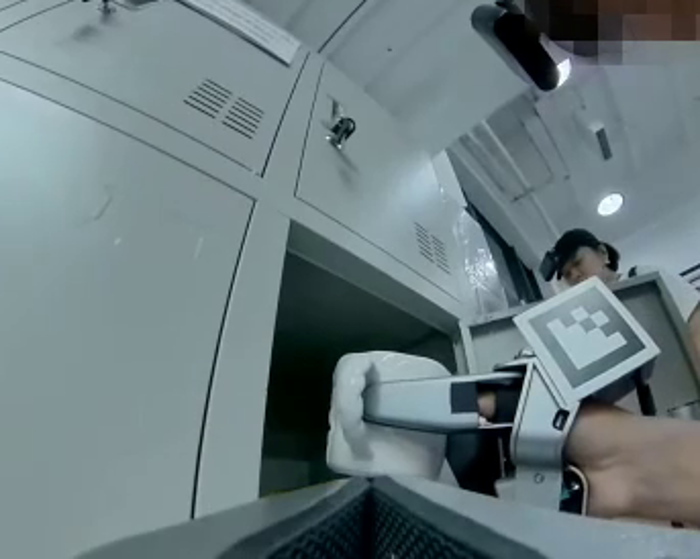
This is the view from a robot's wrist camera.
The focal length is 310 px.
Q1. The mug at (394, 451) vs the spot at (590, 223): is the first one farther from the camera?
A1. no

